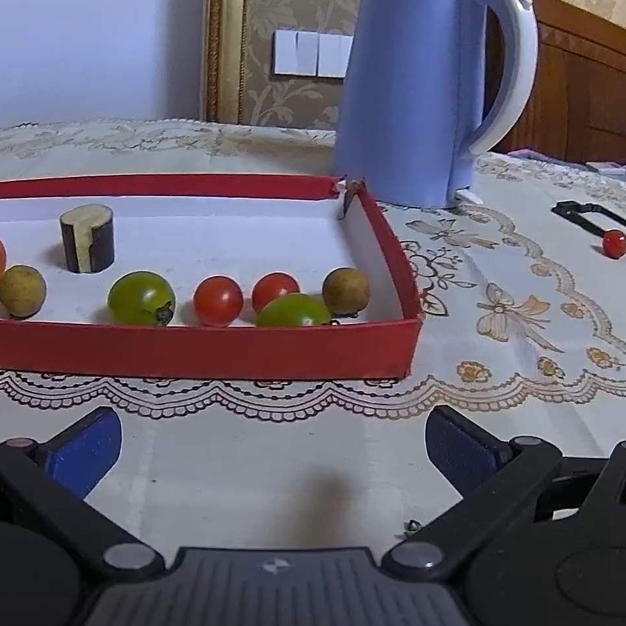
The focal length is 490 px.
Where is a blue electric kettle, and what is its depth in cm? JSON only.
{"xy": [411, 88], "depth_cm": 39.0}
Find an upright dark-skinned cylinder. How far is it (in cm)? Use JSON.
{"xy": [87, 238], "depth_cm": 28.3}
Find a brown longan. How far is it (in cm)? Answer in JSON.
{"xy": [21, 291], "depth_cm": 24.1}
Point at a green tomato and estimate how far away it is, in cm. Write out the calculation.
Pixel: (141, 299)
Edges: (107, 298), (175, 298)
Span in pixels = 175 - 107 = 68 px
Actual span: about 3.4 cm
Depth = focal length * actual span / span in pixels = 490 * 3.4 / 68 = 24.5 cm
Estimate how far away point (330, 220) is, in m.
0.376
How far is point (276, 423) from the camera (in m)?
0.206
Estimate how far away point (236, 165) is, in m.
0.505
